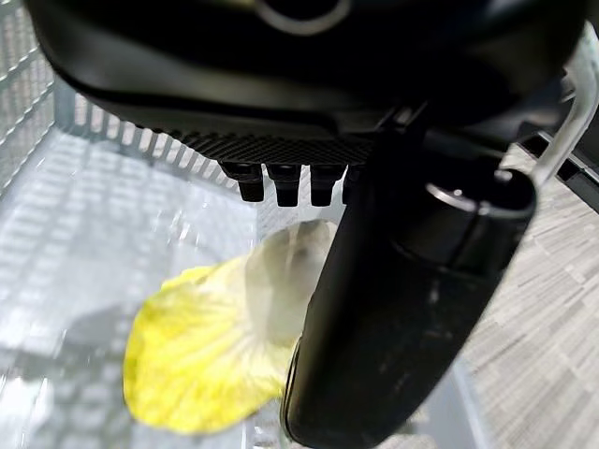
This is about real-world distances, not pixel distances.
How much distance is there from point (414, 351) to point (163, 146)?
35.1cm

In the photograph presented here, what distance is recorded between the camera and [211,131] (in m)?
0.064

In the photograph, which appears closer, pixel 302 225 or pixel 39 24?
pixel 39 24

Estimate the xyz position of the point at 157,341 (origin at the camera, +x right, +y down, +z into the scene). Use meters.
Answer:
(-0.105, 0.071, 0.192)

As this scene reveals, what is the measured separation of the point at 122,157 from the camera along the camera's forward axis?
322mm

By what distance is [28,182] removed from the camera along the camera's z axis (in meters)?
0.262

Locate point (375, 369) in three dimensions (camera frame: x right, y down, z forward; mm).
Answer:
(16, 34, 72)

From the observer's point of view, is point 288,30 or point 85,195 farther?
point 85,195

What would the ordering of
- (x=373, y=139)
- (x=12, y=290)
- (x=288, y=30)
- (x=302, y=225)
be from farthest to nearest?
(x=12, y=290) > (x=302, y=225) > (x=373, y=139) > (x=288, y=30)

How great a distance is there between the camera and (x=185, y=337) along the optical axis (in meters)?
0.194

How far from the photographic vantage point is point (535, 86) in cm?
4.6

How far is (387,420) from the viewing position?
0.081m

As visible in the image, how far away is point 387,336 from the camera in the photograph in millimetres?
65

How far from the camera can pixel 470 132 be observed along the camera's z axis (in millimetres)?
54

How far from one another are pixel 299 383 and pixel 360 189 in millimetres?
64

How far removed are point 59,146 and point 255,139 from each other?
345 mm

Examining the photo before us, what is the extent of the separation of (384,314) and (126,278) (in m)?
0.262

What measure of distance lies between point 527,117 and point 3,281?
325mm

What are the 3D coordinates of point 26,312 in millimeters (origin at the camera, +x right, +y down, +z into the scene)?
(-214, 57, 210)

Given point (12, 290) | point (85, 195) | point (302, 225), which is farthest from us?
point (85, 195)

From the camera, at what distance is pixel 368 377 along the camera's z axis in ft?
0.242

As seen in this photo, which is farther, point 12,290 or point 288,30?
point 12,290

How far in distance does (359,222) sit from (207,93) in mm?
38
